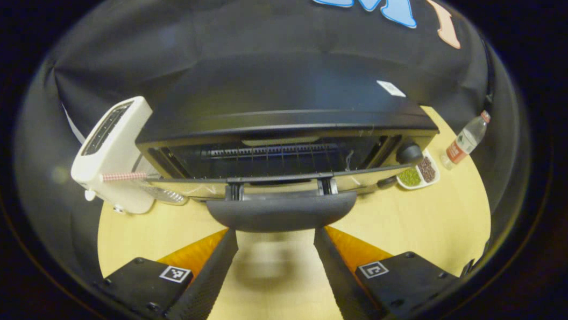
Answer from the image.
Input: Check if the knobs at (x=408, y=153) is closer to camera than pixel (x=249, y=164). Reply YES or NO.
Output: YES
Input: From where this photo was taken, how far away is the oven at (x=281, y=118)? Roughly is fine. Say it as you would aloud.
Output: one hundred forty millimetres
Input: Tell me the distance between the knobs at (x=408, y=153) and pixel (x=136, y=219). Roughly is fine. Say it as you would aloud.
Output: four hundred eighty millimetres
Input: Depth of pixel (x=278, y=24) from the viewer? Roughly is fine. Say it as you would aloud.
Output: two hundred eighty-seven millimetres
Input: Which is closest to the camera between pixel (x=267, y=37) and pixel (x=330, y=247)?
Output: pixel (x=330, y=247)
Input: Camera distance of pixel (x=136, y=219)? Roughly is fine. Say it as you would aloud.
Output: two hundred thirty-five millimetres
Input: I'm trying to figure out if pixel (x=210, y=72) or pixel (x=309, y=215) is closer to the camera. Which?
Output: pixel (x=309, y=215)
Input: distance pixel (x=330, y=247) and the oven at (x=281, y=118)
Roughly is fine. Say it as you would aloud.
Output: one hundred twenty-two millimetres
